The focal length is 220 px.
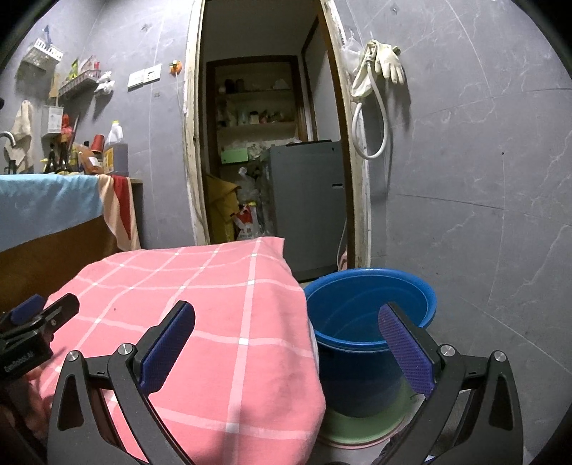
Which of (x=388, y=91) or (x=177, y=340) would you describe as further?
(x=388, y=91)

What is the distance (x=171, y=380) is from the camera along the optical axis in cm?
14.5

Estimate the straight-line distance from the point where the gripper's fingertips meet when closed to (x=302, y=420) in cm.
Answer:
11.7

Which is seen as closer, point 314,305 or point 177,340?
point 177,340

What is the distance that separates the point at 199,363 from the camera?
0.17 metres

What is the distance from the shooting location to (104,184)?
48.4cm

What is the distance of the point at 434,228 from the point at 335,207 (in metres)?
0.72

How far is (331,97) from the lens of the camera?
1342 millimetres

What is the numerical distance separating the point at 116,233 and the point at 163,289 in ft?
1.43

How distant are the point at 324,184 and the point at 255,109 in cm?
127.7

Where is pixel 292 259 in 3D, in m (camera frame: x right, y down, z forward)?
(0.050, 0.126, 1.325)

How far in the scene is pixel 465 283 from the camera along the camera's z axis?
19.65 inches

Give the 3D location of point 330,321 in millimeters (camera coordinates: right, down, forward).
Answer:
(112, 199, 496)

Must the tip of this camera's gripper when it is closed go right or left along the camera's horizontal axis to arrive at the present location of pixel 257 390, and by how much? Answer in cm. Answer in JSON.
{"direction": "left", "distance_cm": 2.4}

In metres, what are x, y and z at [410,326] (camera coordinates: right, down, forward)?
(0.056, 0.039, 0.080)

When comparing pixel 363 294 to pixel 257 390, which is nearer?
pixel 257 390

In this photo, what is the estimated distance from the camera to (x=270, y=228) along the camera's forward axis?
1.52 meters

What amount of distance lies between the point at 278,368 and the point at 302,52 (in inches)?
99.32

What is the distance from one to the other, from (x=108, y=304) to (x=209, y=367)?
8.09 inches

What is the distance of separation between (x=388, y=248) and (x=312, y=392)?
92.2cm

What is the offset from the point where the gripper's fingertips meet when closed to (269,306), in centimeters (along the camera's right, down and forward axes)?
(-1.8, 4.6, 12.9)

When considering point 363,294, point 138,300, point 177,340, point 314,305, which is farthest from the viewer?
point 363,294

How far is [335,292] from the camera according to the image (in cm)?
49.2

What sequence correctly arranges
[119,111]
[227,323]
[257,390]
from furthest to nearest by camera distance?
[119,111], [227,323], [257,390]

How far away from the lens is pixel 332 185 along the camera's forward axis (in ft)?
4.20

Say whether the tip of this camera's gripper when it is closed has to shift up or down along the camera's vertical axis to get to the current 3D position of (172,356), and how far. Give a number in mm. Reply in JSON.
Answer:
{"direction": "down", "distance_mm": 17}

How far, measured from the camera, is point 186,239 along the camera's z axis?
85.1 cm
